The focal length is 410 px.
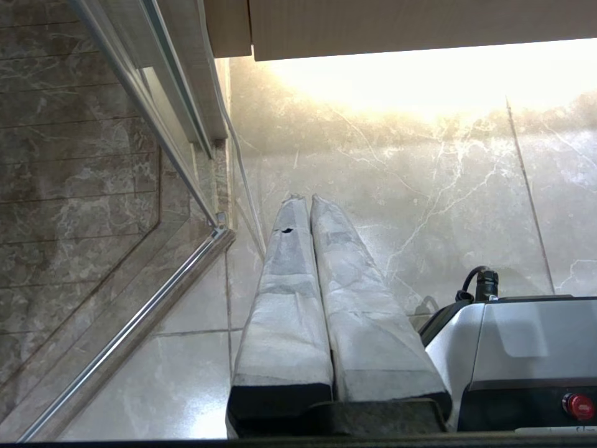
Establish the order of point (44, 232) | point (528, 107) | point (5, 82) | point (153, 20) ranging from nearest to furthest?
point (153, 20) < point (44, 232) < point (5, 82) < point (528, 107)

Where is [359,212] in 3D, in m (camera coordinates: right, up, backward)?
(0.101, 0.021, -0.725)

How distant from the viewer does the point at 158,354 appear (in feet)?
2.020

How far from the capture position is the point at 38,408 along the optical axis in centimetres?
55.5

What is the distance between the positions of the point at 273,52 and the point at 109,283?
1.408ft

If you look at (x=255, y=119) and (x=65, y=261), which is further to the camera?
(x=255, y=119)

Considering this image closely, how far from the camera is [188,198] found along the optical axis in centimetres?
68.6

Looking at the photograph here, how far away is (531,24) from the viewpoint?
60.0cm

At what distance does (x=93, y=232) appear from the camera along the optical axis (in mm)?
642

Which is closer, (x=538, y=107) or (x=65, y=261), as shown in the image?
(x=65, y=261)

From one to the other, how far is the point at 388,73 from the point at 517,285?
46.2 cm

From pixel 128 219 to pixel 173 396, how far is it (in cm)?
29.4

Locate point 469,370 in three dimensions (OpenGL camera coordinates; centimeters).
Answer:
(17.6, -15.3, -43.2)

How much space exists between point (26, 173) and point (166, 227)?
0.865 ft

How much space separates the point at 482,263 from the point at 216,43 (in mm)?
565

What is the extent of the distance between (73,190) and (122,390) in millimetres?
342

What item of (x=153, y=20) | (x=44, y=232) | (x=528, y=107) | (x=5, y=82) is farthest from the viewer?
(x=528, y=107)

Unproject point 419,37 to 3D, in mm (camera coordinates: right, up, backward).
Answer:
(166, 263, -581)

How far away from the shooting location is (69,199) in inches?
25.78

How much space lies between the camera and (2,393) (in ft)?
1.826

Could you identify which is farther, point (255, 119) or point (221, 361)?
point (255, 119)

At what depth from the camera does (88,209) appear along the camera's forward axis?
0.654m

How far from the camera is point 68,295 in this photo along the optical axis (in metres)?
0.604
